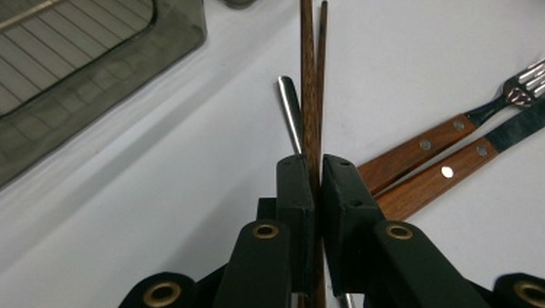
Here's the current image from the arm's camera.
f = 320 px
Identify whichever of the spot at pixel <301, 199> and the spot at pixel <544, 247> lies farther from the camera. Of the two, the spot at pixel <301, 199> and the spot at pixel <544, 247>, the farther is the spot at pixel <544, 247>.
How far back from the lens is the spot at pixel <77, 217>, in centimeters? Along the camera's viewing axis, the spot at pixel <77, 217> is 14.2 cm out.
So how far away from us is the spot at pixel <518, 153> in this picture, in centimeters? The distance between the lens and the spot at pixel <518, 153> is 17.7 cm.
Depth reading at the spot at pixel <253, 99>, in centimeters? In camera coordinates, the spot at pixel <253, 99> has a depth of 18.0 cm.
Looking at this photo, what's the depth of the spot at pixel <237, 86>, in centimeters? The depth of the spot at pixel <237, 86> is 18.4 cm.
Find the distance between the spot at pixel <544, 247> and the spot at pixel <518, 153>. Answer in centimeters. The distance separating the spot at pixel <544, 247> and the spot at pixel <518, 153> is roughly 5.5 cm.
